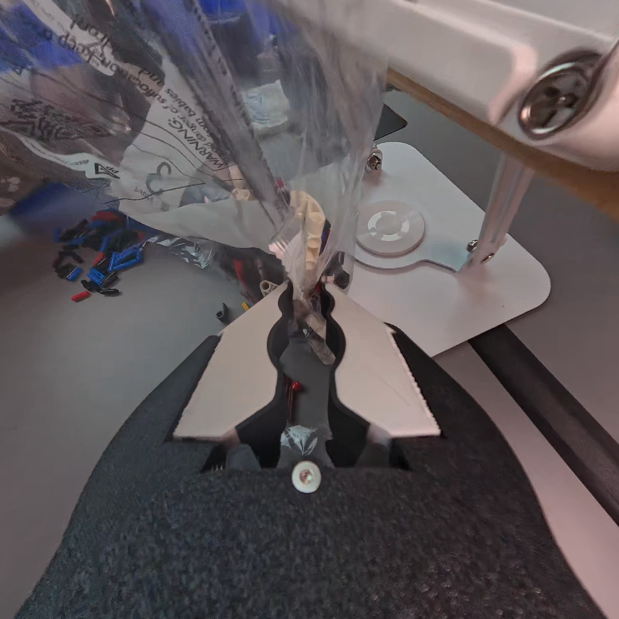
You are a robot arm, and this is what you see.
Can you measure pixel (479, 252) to pixel (128, 48), in centimetres? Round it.
Answer: I'd say 20 centimeters.
Can you measure pixel (26, 73) to pixel (347, 310), in centimetres? Round it.
Answer: I'd say 16 centimeters.
Can you measure pixel (70, 237) to pixel (144, 28), in centimetres? Round it.
Answer: I'd say 30 centimeters.
At what distance from the camera does pixel (497, 401) appear, in centimetres? Round it.
Answer: 17 centimeters.
From the camera's point of view, is pixel (70, 237) or pixel (347, 310) farther away?
Answer: Farther: pixel (70, 237)
Can you tell how far pixel (128, 48) is from the camera, in centimetres? Round it.
Answer: The camera is 9 centimeters from pixel (128, 48).
